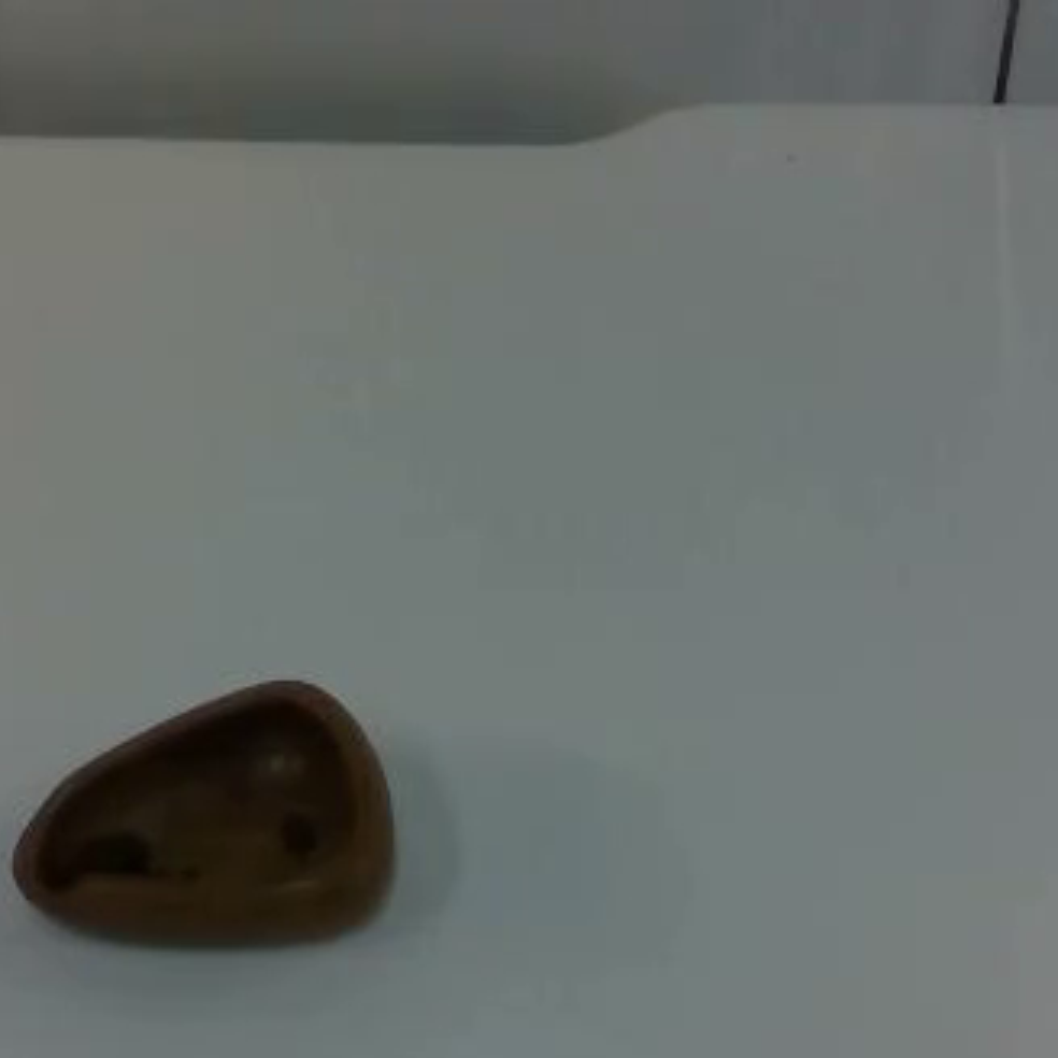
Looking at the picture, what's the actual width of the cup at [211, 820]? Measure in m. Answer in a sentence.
The cup at [211, 820] is approximately 0.090 meters in width.
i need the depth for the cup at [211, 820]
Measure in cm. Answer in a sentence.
From where the picture was taken, the cup at [211, 820] is about 50.8 centimeters away.
